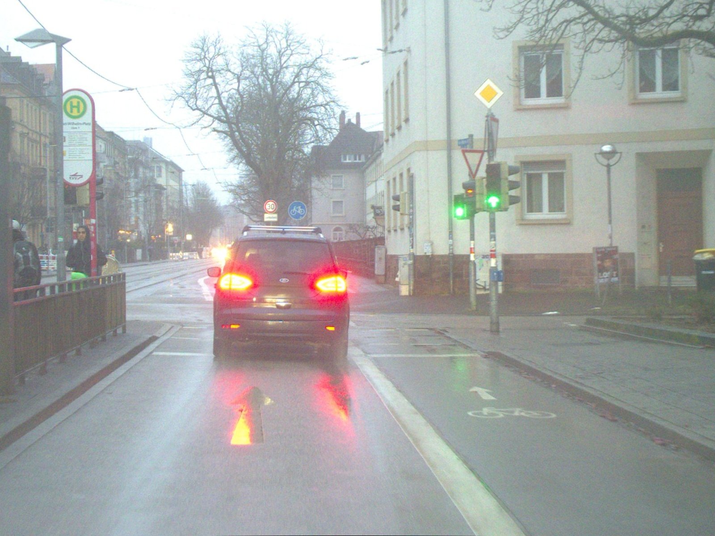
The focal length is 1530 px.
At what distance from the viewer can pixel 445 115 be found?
4089 cm

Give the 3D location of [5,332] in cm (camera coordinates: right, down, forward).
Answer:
(-314, 57, 1365)

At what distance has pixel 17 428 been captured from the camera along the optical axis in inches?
463

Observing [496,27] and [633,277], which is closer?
[633,277]

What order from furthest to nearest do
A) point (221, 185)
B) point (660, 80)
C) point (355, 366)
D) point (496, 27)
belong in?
1. point (221, 185)
2. point (660, 80)
3. point (496, 27)
4. point (355, 366)

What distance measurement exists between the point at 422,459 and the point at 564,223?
2938 cm

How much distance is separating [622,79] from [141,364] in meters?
23.0

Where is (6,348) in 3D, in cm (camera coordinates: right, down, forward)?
(-313, 71, 1363)

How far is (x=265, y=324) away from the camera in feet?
64.8

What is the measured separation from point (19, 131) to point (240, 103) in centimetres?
5411

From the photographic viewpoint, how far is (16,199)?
46.3 ft

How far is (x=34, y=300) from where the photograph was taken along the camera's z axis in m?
15.2

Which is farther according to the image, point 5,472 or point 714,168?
point 714,168

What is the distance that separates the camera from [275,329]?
19.7 metres

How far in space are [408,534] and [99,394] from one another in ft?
26.8

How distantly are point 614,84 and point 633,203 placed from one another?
3.08 metres

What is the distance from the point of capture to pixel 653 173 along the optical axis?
39.1 m

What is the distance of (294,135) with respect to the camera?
70774 mm

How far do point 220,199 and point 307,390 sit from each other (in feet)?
172

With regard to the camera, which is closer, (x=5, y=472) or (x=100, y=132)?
(x=5, y=472)

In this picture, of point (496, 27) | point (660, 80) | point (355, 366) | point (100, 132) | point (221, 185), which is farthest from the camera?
point (221, 185)

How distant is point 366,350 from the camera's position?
19832 mm

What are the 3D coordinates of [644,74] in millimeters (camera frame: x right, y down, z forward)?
(7291, -4897, 39022)
